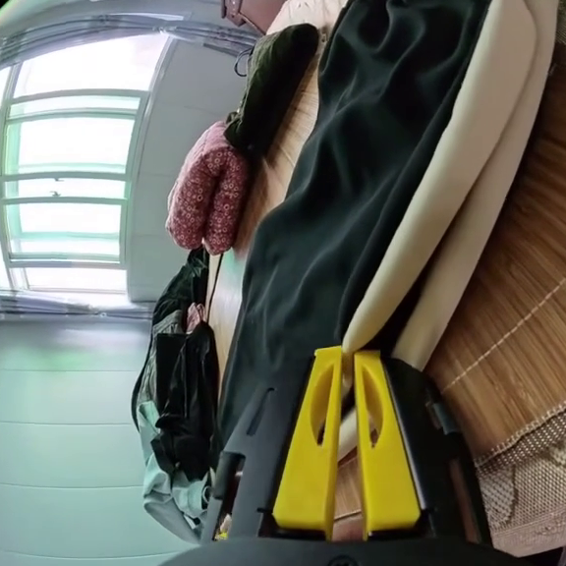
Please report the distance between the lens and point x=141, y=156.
238.9 centimeters
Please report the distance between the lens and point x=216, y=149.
66.7 centimeters
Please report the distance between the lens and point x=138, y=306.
330.2 centimeters
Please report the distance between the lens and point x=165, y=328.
122.9 centimeters
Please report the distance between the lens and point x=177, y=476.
90.2 centimeters
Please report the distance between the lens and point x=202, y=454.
89.6 centimeters
